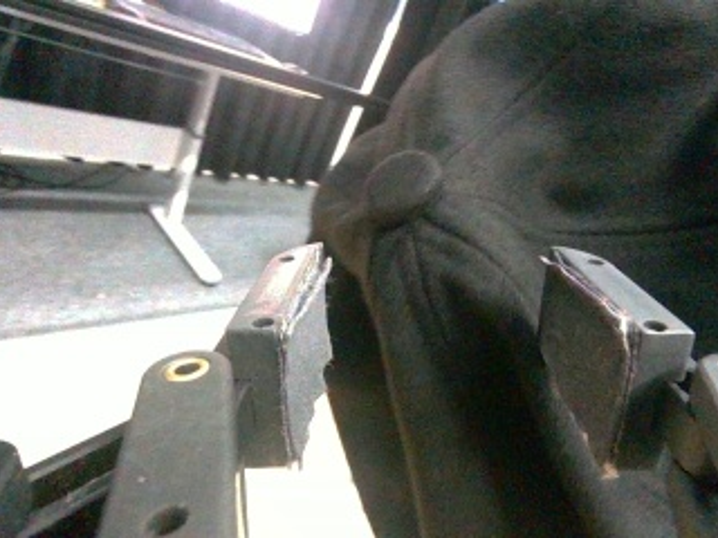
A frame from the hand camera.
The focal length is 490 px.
With the spot at (3, 317) set to zero depth, the spot at (393, 48) sits at 1.00 m.
Seen from the camera, the spot at (333, 21) lies at a depth of 1.97 m.
The depth offset of the spot at (115, 274) relative to the spot at (133, 341) is 0.24 m.
